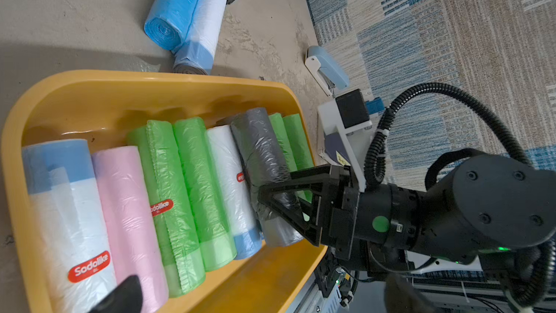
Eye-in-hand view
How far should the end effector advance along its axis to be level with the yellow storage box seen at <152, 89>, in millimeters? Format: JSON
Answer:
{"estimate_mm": 150}
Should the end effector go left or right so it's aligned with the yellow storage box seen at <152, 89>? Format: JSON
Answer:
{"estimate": "left"}
